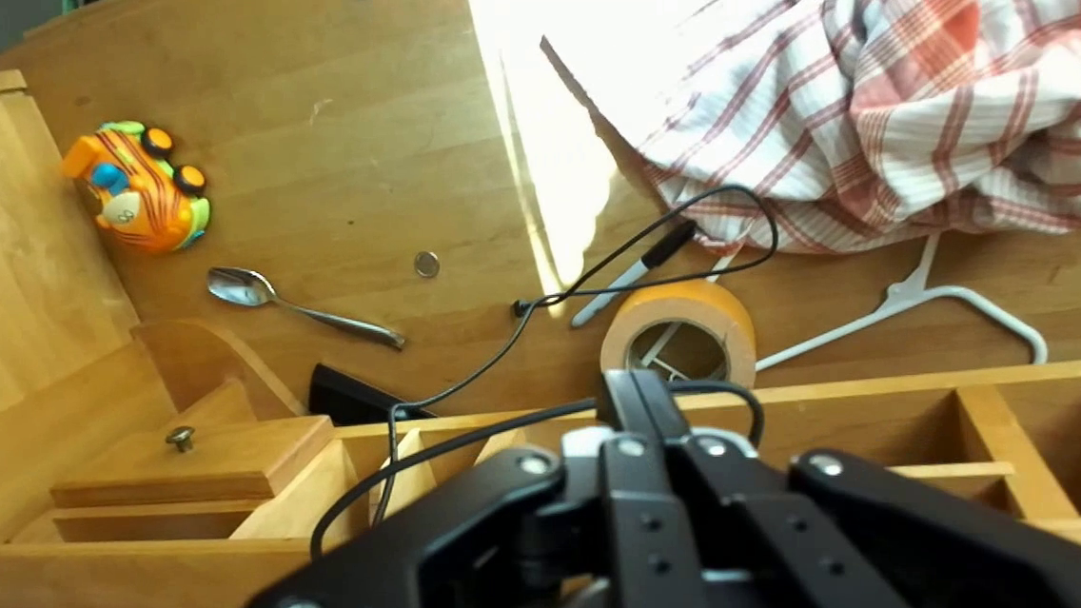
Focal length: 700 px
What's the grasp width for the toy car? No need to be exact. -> 3 inches
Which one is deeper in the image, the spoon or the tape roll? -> the spoon
